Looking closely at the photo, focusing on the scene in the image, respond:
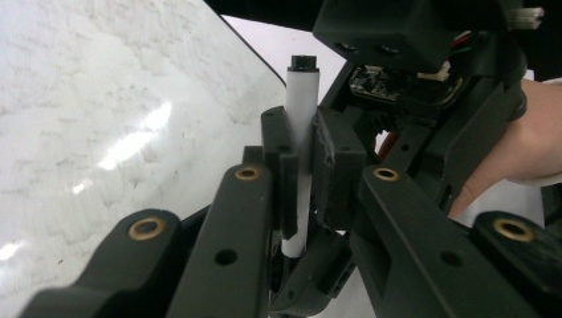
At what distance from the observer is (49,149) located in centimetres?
16.8

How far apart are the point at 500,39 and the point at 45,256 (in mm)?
233

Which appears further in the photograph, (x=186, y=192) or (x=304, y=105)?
(x=186, y=192)

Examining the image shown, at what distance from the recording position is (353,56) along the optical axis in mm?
119

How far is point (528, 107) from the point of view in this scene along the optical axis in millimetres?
118

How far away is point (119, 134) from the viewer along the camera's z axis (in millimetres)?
192

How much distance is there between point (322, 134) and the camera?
0.310ft

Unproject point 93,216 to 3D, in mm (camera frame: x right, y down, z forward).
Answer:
(-112, 34, 170)

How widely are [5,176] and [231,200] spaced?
16.2 centimetres

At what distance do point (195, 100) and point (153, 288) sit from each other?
0.650 ft

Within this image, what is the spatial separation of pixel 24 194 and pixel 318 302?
165mm

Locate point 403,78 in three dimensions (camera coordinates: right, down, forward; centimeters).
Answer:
(5.0, -3.3, 11.7)

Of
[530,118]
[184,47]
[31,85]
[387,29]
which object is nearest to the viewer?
[387,29]

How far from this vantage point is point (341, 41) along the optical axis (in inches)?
4.32

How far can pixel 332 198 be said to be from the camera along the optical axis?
0.086 meters

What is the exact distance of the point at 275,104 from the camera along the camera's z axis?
279mm
